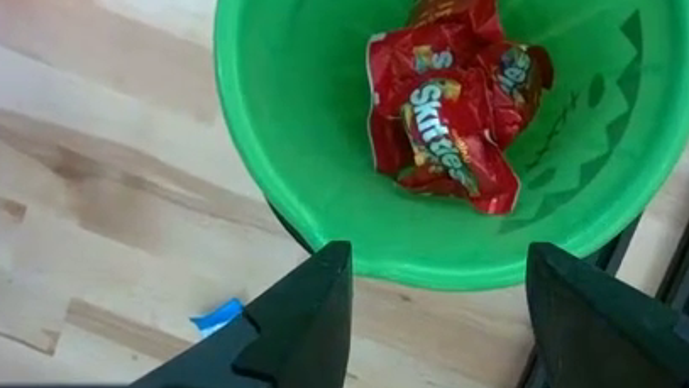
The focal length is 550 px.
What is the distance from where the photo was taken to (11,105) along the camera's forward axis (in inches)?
14.03

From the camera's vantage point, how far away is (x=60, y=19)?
13.55 inches

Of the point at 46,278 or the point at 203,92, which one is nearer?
the point at 203,92

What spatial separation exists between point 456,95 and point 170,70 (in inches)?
7.18

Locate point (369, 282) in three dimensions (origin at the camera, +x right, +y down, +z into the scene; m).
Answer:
(0.016, 0.053, 0.336)

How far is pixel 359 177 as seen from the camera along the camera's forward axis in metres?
0.25

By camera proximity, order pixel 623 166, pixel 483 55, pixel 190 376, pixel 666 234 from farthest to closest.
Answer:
pixel 666 234
pixel 483 55
pixel 623 166
pixel 190 376

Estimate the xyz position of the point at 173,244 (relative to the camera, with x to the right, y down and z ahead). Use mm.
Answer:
(-104, 31, 352)

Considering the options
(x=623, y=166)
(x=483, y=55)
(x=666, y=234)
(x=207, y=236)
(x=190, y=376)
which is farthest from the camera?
(x=207, y=236)

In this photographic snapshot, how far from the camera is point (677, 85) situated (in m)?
0.17

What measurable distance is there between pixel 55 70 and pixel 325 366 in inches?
13.04

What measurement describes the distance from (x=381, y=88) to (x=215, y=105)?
12.1 centimetres

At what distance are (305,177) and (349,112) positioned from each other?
0.08 meters

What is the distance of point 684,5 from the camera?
170 millimetres

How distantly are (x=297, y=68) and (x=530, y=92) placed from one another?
118 millimetres

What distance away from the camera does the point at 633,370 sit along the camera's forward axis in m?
0.07

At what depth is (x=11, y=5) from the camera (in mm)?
348

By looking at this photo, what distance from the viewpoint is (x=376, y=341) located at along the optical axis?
0.34 meters

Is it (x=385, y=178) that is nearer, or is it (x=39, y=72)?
(x=385, y=178)

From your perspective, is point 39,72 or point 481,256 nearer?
point 481,256

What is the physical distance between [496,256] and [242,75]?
111 mm

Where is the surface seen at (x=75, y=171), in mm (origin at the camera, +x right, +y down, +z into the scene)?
(-164, -14, 356)

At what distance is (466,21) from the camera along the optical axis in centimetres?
24.8
